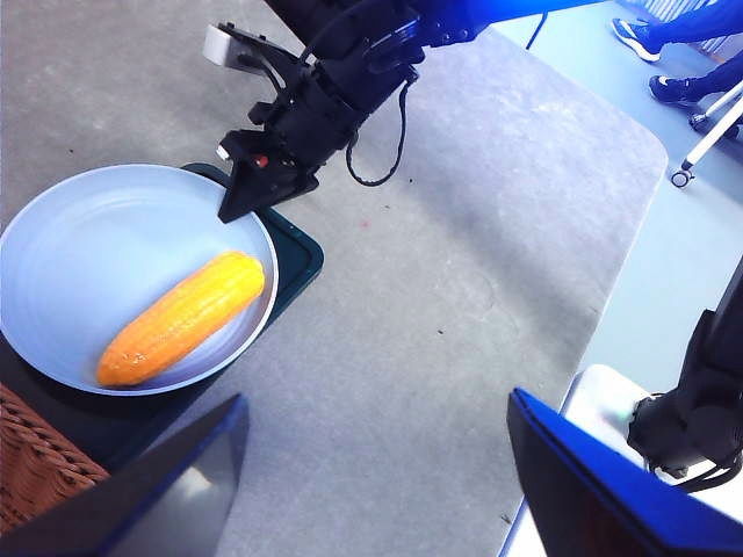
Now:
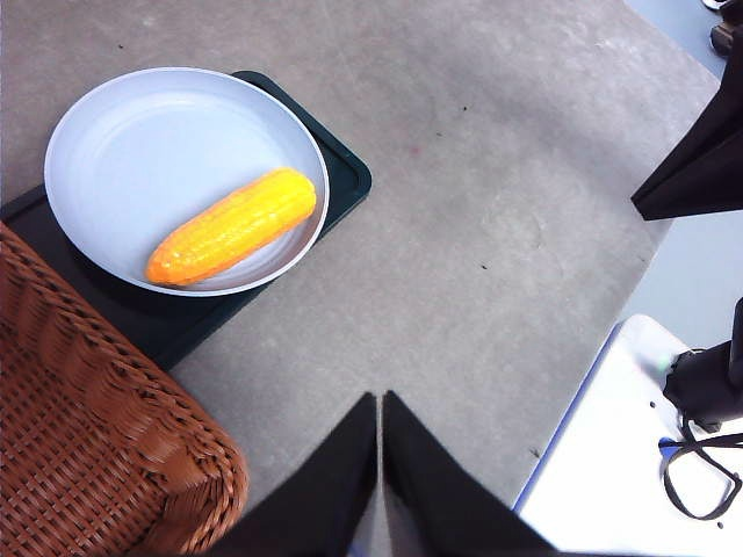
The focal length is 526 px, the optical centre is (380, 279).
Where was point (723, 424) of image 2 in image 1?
[690, 468]
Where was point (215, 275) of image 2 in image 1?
[166, 369]
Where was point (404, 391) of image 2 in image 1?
[368, 468]
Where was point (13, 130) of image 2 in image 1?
out of view
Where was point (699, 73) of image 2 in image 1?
[631, 128]
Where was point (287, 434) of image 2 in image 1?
[248, 527]
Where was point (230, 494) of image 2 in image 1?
out of view
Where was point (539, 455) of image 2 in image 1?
[510, 521]
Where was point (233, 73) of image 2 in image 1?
[183, 166]
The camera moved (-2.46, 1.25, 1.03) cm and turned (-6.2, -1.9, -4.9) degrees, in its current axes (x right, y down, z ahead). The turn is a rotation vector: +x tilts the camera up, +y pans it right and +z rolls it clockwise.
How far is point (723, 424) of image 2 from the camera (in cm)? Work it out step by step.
Same point in image 1: (690, 468)
Lens distortion: small
Corrected for the turn = (690, 468) rotated by (6.2, 1.9, 4.9) degrees = (688, 435)
Disparity in x = 688 - 723 = -35 px
Pixels from centre = 688 - 380 = 308 px
Depth = (focal length * move right - pixels from centre * move ahead) / disparity = (526 * (-2.46) - 308 * 1.03) / (-35) = (-1293.96 - 317.24) / (-35) = -1611.2 / (-35) = 46.0 cm
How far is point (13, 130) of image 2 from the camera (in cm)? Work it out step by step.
Same point in image 1: out of view, so can't triangulate
Depth by eye: about 41.0 cm
